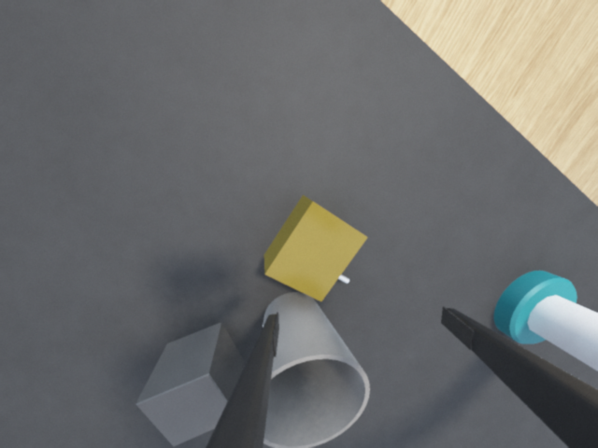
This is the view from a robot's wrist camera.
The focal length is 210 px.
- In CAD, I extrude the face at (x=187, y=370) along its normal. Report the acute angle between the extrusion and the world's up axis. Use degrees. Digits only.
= 90
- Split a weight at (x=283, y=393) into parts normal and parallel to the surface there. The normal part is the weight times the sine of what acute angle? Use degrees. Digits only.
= 9
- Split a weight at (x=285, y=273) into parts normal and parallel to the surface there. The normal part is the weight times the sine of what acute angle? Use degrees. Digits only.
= 90
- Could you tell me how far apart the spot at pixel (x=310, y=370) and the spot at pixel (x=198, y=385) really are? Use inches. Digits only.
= 3.4
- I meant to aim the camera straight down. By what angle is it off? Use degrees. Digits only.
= 19
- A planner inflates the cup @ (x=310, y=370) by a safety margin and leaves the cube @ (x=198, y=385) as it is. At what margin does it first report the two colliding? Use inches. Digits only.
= 1.0
